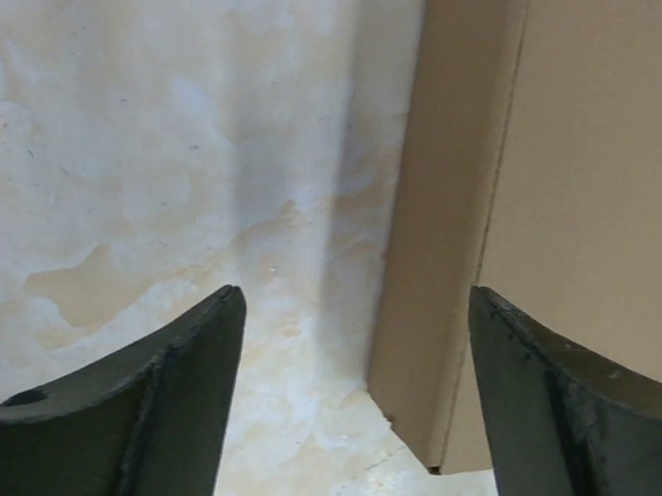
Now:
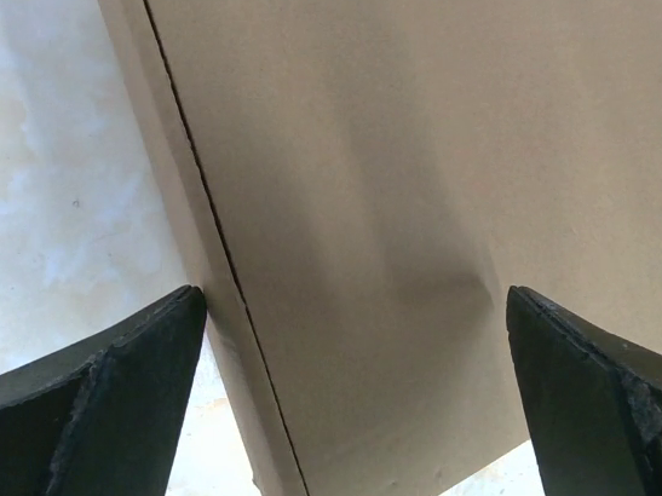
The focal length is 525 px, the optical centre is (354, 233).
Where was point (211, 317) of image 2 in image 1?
on the gripper
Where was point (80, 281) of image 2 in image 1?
[258, 24]
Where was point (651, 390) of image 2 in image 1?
on the gripper
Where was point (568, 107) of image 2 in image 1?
out of view
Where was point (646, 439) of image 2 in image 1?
on the gripper
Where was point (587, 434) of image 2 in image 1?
on the gripper
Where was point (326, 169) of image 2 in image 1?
out of view
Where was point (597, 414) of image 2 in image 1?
on the gripper
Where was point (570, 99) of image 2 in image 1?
out of view
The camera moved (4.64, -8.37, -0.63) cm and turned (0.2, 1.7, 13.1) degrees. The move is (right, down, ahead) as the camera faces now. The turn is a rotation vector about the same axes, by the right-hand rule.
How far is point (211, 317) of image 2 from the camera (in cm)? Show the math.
Match in image 1: it moves with the camera, so can't triangulate
Depth ≈ 14.4 cm
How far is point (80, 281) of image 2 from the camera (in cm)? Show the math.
Match in image 1: (258, 24)
Lens distortion: small
With the camera's turn undone = (258, 24) rotated by (-0.2, -1.7, -13.1) degrees = (197, 54)
Disparity in y = 54 - 281 = -227 px
Pixels from centre = 54 - 233 = -179 px
Depth = (focal length × move down - pixels from centre × move ahead) / disparity = (525 × (-8.37) - (-179) × (-0.63)) / (-227) = (-4394.25 - 112.77) / (-227) = -4507.02 / (-227) = 19.9 cm
